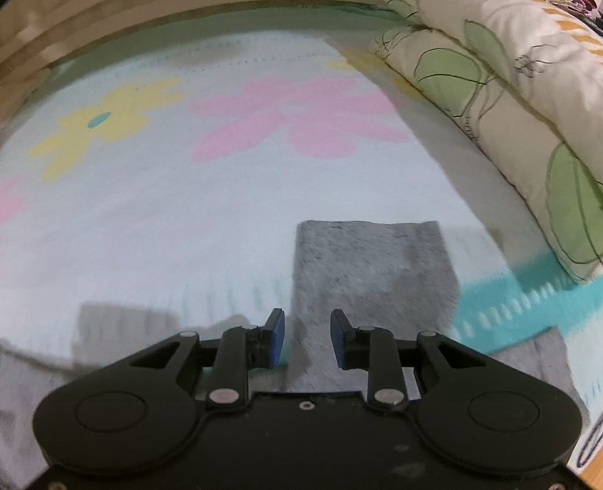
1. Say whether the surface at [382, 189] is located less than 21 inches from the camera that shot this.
yes
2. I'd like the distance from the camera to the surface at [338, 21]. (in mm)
673 millimetres
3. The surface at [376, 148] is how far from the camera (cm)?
34.2 centimetres
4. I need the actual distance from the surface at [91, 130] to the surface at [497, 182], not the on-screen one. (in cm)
67.4 centimetres
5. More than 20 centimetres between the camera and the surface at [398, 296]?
yes
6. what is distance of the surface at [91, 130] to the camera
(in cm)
35.9 centimetres
